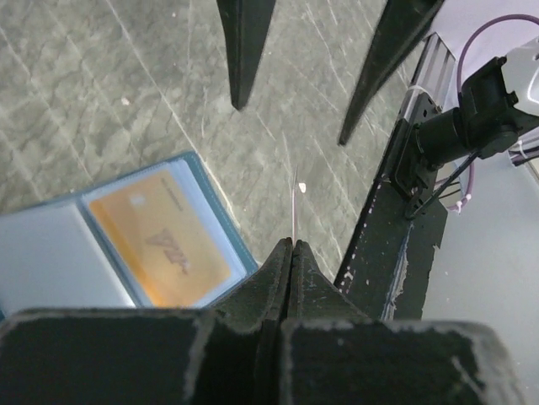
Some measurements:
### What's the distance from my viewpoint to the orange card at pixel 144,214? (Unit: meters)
0.229

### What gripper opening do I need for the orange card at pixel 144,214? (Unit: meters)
0.054

